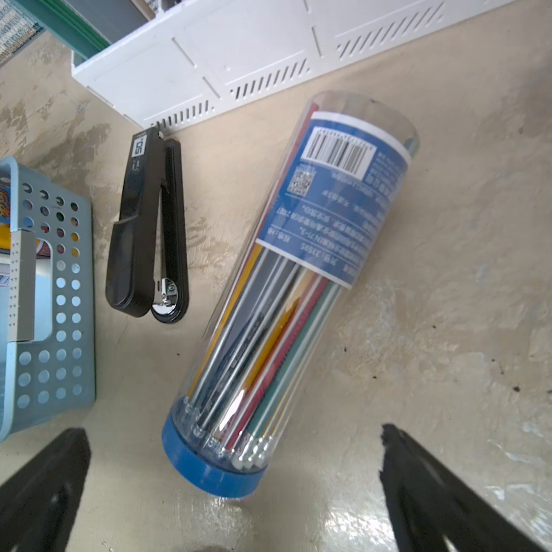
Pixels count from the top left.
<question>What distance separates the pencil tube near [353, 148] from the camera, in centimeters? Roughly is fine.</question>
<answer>15 cm, roughly.</answer>
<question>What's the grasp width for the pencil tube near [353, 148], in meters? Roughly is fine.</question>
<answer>roughly 0.06 m</answer>
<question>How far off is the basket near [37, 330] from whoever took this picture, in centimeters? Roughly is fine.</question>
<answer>Maybe 25 cm.</answer>
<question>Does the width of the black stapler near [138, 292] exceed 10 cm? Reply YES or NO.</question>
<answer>NO.</answer>
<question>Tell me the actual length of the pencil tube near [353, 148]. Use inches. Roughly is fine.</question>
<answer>Probably 8 in.</answer>
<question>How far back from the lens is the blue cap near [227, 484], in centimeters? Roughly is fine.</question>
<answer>17 cm from the camera.</answer>
